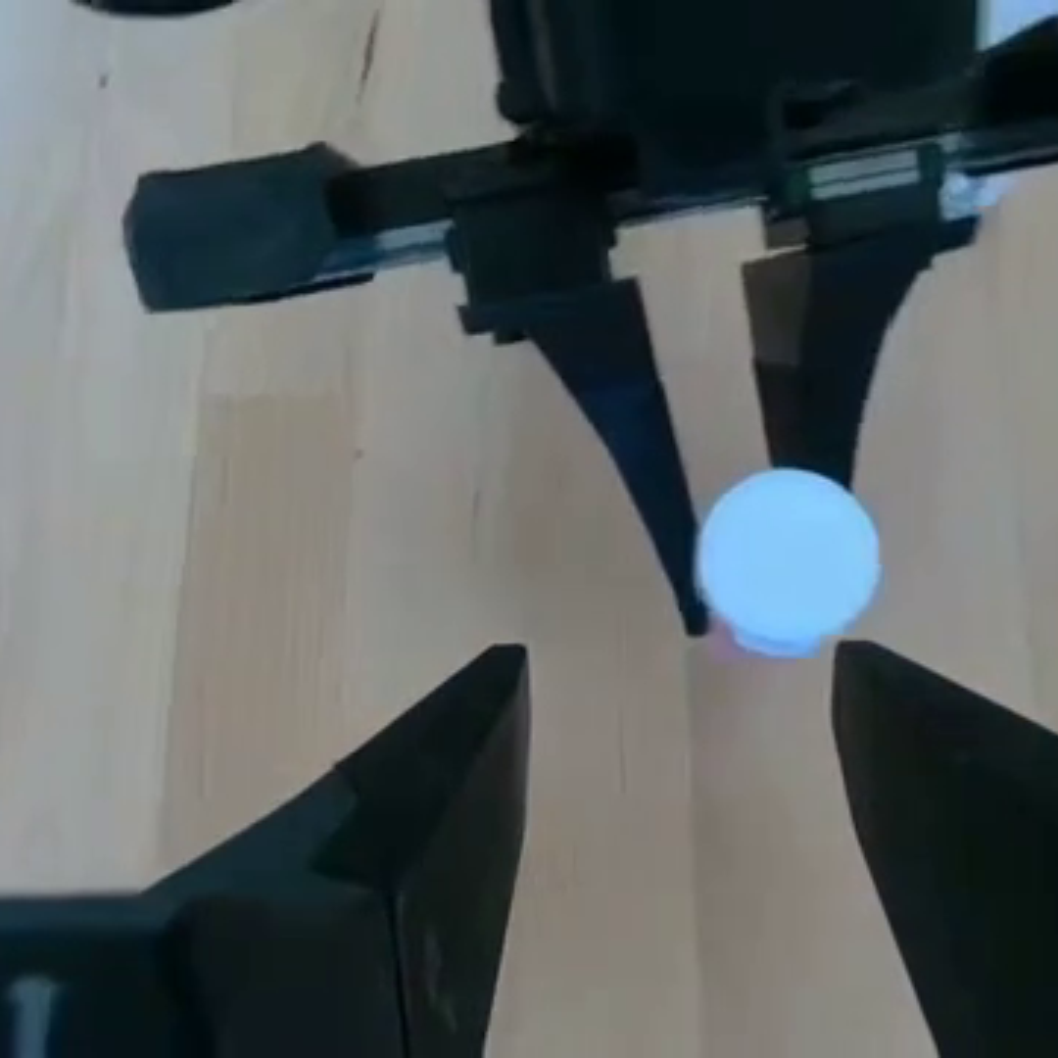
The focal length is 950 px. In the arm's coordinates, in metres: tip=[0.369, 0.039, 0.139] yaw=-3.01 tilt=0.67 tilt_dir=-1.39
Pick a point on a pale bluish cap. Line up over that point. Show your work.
Pale bluish cap: pixel (789, 559)
Spot straight below the gripper: (671, 762)
Offset right in the image ~ 0.014 m
Offset up in the image ~ 0.020 m
Image right, in the arm's axes = (cos(yaw), sin(yaw)) = (cos(-3.01), sin(-3.01)) = (-0.991, -0.131)
Image up, in the arm's axes = (-sin(yaw), cos(yaw)) = (0.131, -0.991)
Move = offset right * image right + offset up * image up = 0.014 * (-0.991, -0.131) + 0.020 * (0.131, -0.991) = (-0.011, -0.022) m
Goal = tip + move = (0.369, 0.039) + (-0.011, -0.022) = (0.358, 0.017) m
Distance to move = sqrt((-0.011)**2 + (-0.022)**2) = 0.025 m
Lined up already (within 0.02 m)? 0.025 >= 0.02, so no
